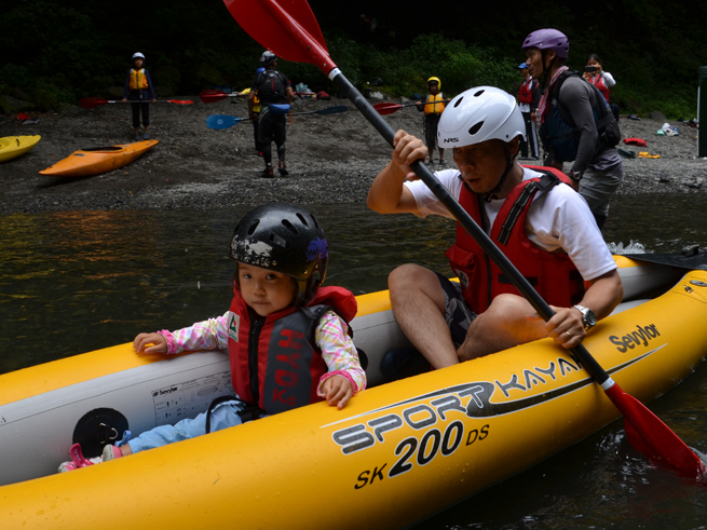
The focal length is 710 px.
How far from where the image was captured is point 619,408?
2559 millimetres

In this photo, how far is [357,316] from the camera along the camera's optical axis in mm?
2878

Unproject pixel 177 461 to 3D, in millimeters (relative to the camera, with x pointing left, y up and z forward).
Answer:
(435, -485, 1765)

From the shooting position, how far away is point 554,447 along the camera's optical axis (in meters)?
2.47

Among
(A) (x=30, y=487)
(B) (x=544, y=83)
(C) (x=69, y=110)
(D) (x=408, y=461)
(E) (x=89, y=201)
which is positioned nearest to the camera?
(A) (x=30, y=487)

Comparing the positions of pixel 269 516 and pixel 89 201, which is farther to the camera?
pixel 89 201

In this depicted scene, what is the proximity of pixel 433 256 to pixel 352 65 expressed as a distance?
11453 millimetres

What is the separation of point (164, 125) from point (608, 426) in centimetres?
1075

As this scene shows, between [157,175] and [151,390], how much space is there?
8132 mm

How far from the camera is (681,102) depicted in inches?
760

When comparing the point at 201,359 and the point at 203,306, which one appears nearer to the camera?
the point at 201,359

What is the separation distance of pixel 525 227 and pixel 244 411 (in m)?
1.19

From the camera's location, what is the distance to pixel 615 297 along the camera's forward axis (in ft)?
8.23

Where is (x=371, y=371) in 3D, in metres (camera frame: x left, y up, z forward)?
(-0.07, -0.43, 2.88)

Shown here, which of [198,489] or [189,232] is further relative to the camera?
[189,232]

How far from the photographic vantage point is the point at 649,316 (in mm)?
3060

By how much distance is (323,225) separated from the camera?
23.2ft

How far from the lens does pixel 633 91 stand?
64.5 ft

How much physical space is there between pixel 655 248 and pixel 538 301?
154 inches

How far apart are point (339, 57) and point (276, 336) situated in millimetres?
15012

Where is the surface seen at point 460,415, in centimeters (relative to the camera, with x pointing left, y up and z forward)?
(-32, -45, 215)

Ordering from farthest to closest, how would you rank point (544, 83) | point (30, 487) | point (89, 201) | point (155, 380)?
point (89, 201), point (544, 83), point (155, 380), point (30, 487)

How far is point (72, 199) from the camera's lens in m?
8.86
